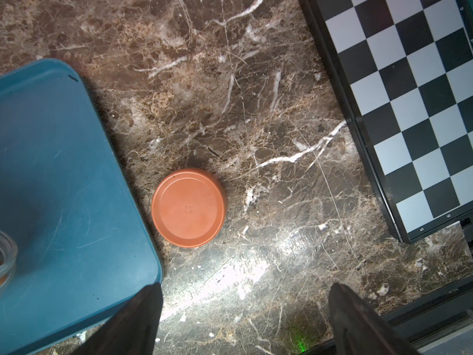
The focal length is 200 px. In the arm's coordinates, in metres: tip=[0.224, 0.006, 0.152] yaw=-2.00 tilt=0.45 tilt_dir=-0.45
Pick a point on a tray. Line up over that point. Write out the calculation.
Tray: at (38, 153)
Where the gripper would land: (243, 225)
Error right in the picture ≈ -0.226 m
Error up in the picture ≈ 0.076 m
Picture right, in the arm's axes = (cos(yaw), sin(yaw)) = (cos(-2.00), sin(-2.00)) = (-0.416, -0.909)
Picture up, in the arm's axes = (-sin(yaw), cos(yaw)) = (0.909, -0.416)
Move = error right × picture right + error up × picture up = -0.226 × (-0.416, -0.909) + 0.076 × (0.909, -0.416) = (0.163, 0.174) m
Target = tip + move = (0.224, 0.006) + (0.163, 0.174) = (0.387, 0.180) m
Length of the move = √(0.163² + 0.174²) = 0.238 m
Lined up already (within 0.02 m)? 0.238 ≥ 0.02, so no
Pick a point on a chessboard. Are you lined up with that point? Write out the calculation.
Chessboard: at (423, 107)
Where the gripper would land: (243, 225)
Error right in the picture ≈ 0.187 m
Error up in the picture ≈ 0.124 m
Picture right, in the arm's axes = (cos(yaw), sin(yaw)) = (cos(-2.00), sin(-2.00)) = (-0.416, -0.909)
Picture up, in the arm's axes = (-sin(yaw), cos(yaw)) = (0.909, -0.416)
Move = error right × picture right + error up × picture up = 0.187 × (-0.416, -0.909) + 0.124 × (0.909, -0.416) = (0.035, -0.222) m
Target = tip + move = (0.224, 0.006) + (0.035, -0.222) = (0.259, -0.216) m
Length of the move = √(0.035² + (-0.222)²) = 0.225 m
Lined up (within 0.02 m)? 0.225 ≥ 0.02, so no
